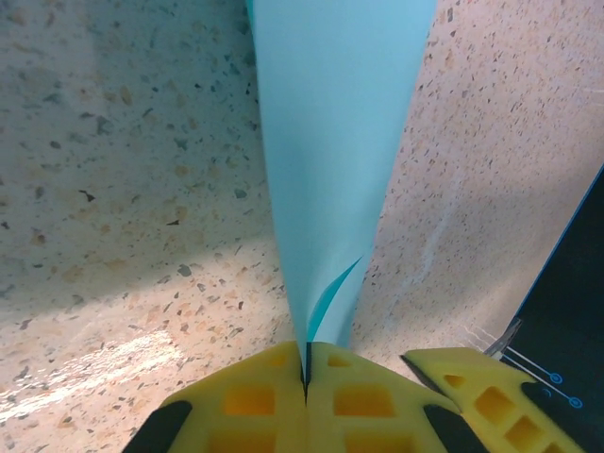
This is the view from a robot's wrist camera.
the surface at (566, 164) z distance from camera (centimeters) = 35
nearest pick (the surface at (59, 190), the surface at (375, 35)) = surface at (59, 190)
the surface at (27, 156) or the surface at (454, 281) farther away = surface at (454, 281)
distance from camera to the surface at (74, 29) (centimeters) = 6
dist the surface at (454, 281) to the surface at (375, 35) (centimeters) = 22
